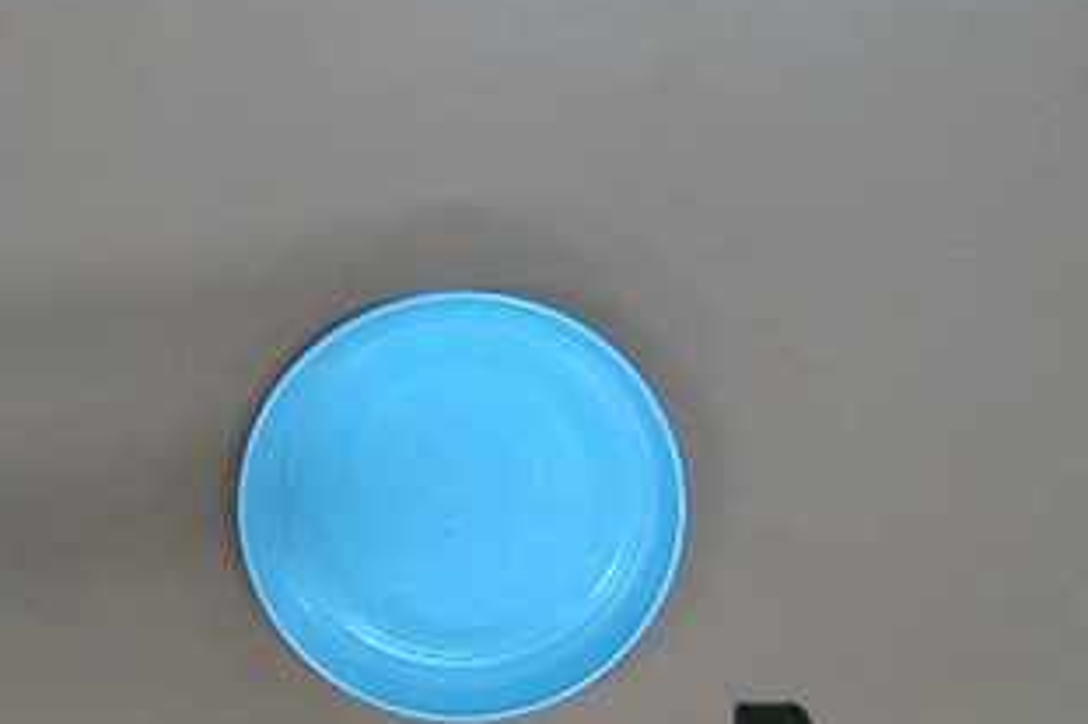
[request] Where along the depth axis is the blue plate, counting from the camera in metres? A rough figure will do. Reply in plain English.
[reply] 0.62 m, roughly.
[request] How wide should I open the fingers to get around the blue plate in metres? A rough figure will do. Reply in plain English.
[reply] Around 0.20 m, I'd say.
